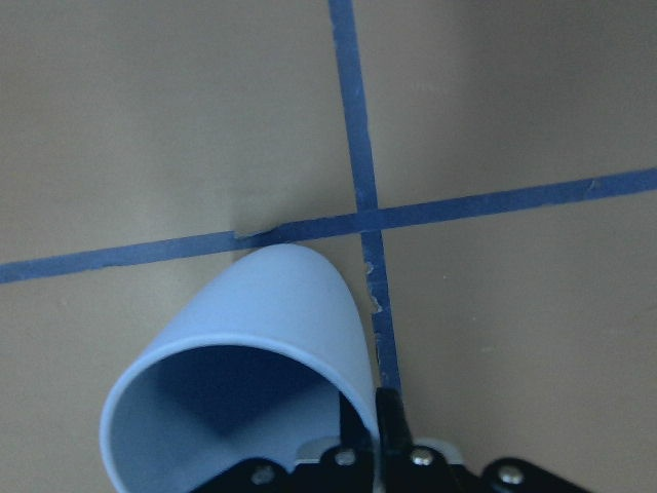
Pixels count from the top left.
Operator: Check: the spot at pixel (130, 429) nearer than 10 inches to camera?
Options: Yes | No
Robot: Yes
Operator: Check: the spot at pixel (195, 106) nearer than 4 inches to camera?
Options: No | Yes
Robot: No
Operator: Check: the spot at pixel (468, 301) nearer than 20 inches to camera?
Options: No | Yes
Robot: Yes
Operator: Check: the spot at pixel (121, 393) nearer than 3 inches to camera?
Options: No | Yes
Robot: No
Operator: Check: the spot at pixel (399, 423) nearer than 3 inches to camera?
Options: Yes | No
Robot: No
Operator: Check: the spot at pixel (488, 359) nearer than 4.6 inches to camera?
Options: Yes | No
Robot: No
